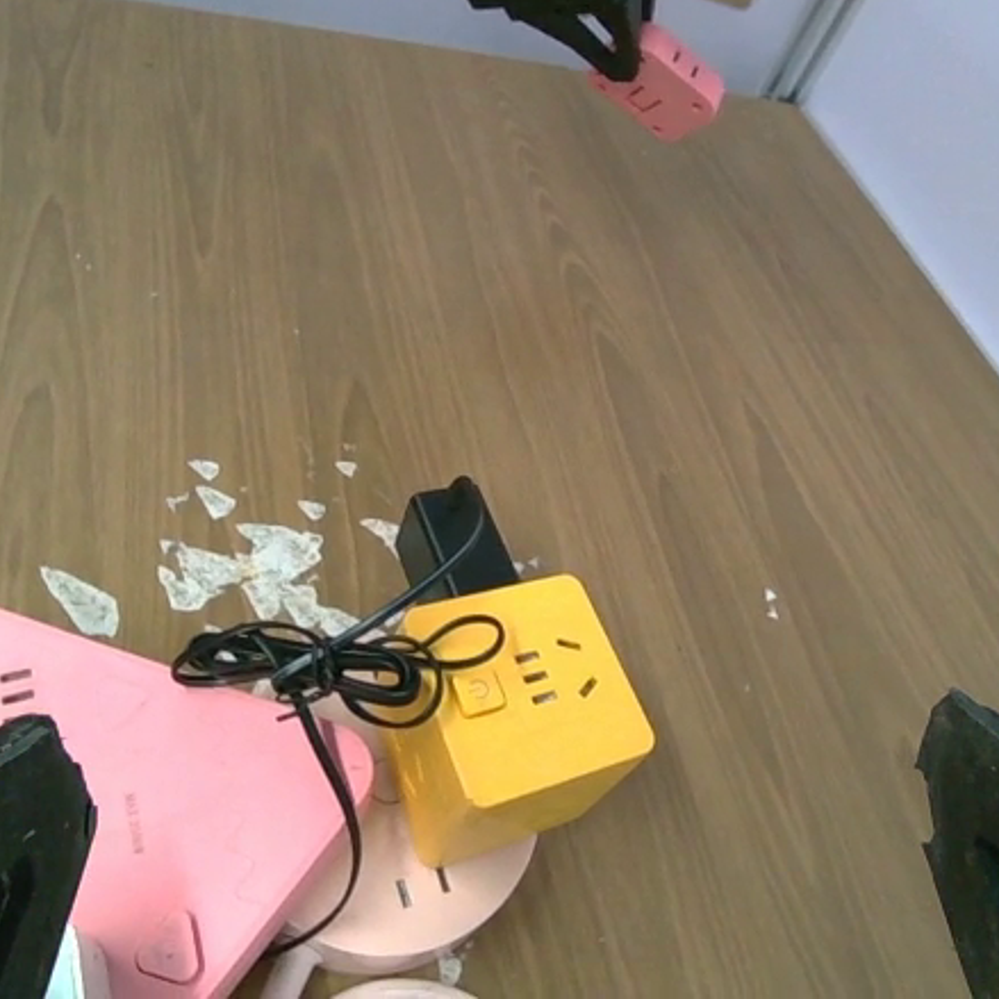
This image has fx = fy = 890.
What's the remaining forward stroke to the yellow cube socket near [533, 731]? That'd be 4.4 inches.
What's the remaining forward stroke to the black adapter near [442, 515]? That'd be 7.3 inches.
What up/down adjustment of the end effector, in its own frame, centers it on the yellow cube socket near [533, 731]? Go 3.9 inches down.
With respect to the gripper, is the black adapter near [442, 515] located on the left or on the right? For the black adapter near [442, 515], it's left.
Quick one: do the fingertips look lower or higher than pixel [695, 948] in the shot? The fingertips are higher in the shot.
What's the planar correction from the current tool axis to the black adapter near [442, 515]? Move 0.8 inches left and 3.0 inches down.
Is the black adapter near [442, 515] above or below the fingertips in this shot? The black adapter near [442, 515] appears above the fingertips in the shot.
